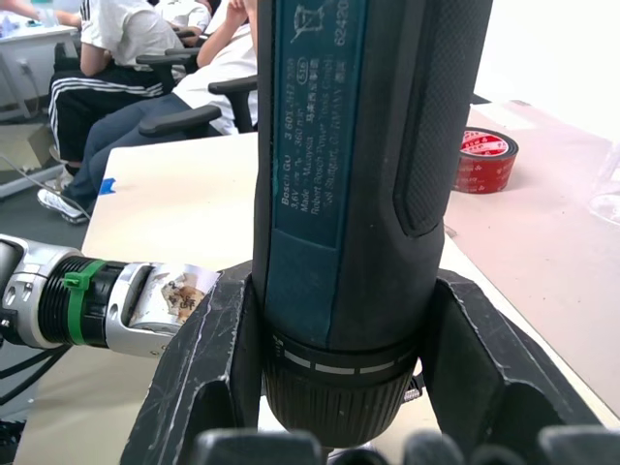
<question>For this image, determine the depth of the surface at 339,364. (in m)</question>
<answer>About 0.072m</answer>
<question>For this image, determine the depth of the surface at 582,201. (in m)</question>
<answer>About 0.474m</answer>
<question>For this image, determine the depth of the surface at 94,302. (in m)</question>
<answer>About 0.215m</answer>
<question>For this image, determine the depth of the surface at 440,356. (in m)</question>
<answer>About 0.075m</answer>
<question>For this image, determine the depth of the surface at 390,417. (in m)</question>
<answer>About 0.087m</answer>
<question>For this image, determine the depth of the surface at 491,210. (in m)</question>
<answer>About 0.458m</answer>
